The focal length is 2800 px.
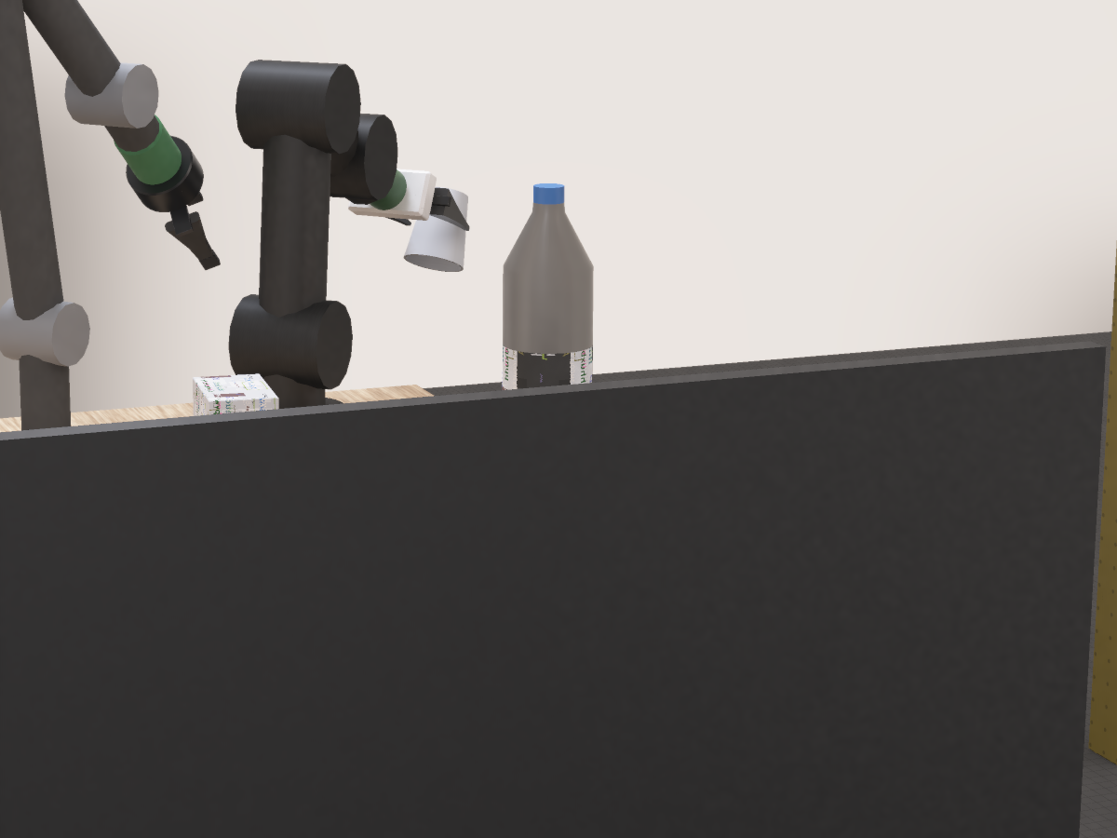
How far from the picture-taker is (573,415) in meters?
1.79

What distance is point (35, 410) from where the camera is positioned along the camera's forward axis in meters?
2.81

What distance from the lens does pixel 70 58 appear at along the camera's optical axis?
275.2 centimetres

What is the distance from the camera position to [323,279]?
294.6 cm

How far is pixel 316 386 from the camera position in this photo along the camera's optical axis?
9.672ft

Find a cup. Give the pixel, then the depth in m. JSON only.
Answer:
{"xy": [438, 241], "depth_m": 3.298}

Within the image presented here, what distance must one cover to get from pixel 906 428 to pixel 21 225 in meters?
1.16

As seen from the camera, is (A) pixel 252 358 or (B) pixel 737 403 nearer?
(B) pixel 737 403

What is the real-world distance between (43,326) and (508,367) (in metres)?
0.47

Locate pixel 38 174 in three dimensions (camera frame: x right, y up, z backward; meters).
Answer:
(-0.509, 0.239, -2.738)

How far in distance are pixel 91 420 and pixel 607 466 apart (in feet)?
4.49

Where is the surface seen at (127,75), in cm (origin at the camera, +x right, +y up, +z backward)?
(-42.8, 34.0, -277.5)

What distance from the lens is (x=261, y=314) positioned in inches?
115.62

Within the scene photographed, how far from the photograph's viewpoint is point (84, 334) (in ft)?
9.24

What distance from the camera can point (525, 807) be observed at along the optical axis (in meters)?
1.84

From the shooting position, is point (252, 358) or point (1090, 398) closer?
point (1090, 398)

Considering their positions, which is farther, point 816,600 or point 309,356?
point 309,356

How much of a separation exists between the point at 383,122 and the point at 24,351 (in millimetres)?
506
